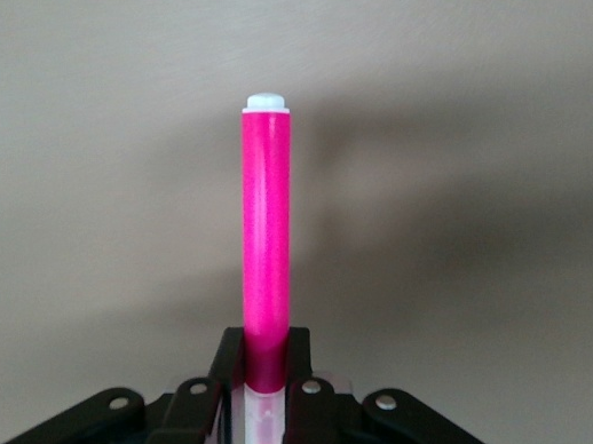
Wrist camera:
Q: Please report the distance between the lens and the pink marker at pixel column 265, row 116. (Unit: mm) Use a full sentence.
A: The estimated depth of the pink marker at pixel column 265, row 116 from the camera is 130 millimetres.
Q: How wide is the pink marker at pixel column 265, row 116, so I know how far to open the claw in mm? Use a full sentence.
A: Edge to edge, the pink marker at pixel column 265, row 116 spans 14 millimetres.
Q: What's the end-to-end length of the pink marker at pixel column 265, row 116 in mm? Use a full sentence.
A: Lengthwise, the pink marker at pixel column 265, row 116 comes in at around 96 millimetres.
